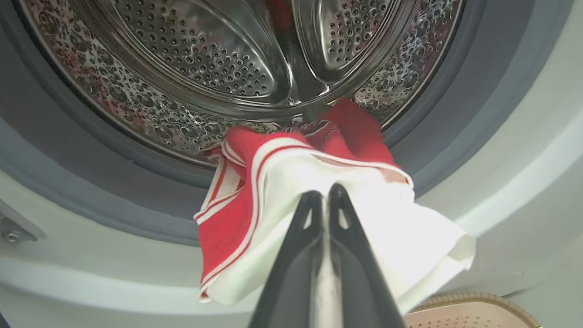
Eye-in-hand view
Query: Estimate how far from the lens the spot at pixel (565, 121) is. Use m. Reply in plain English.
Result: 0.172 metres or so.
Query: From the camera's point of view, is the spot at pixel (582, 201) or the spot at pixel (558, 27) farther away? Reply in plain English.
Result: The farther one is the spot at pixel (582, 201).
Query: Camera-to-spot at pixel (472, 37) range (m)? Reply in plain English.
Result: Around 0.140 metres.
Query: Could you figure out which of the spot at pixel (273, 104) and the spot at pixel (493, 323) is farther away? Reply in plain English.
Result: The spot at pixel (273, 104) sits farther back.
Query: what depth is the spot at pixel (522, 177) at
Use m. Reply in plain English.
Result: Somewhere near 0.212 metres.
